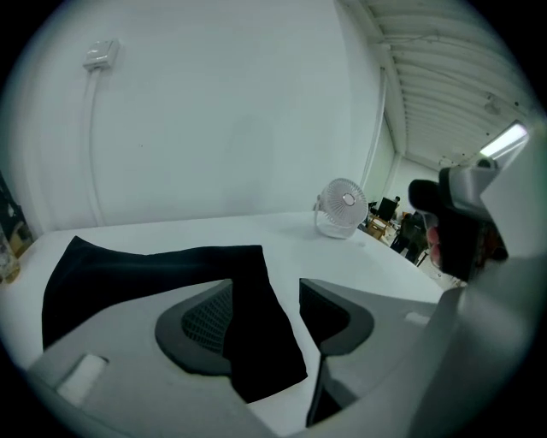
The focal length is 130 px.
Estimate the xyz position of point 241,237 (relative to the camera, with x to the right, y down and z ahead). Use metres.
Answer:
(-0.075, 0.050, 0.315)

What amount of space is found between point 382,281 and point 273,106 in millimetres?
646

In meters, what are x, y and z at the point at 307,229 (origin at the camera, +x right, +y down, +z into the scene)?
(0.113, 0.039, 0.401)

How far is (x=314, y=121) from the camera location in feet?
1.77

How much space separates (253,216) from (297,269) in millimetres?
242

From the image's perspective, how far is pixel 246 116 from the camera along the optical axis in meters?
0.37

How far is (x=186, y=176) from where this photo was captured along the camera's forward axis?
0.35 meters

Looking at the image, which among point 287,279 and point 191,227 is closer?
point 287,279

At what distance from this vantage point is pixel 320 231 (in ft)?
1.27

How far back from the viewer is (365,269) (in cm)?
26.4

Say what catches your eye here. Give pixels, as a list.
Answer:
- bag (153, 265)

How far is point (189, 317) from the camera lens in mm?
45

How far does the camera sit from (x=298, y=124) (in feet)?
1.64

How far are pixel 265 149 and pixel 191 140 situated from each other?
264mm

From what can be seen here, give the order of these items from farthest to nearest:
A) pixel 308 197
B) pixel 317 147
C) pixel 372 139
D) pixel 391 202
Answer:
1. pixel 391 202
2. pixel 372 139
3. pixel 308 197
4. pixel 317 147

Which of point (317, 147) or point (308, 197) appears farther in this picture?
point (308, 197)

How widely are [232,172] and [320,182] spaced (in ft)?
1.87

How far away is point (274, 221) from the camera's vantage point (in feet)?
1.39
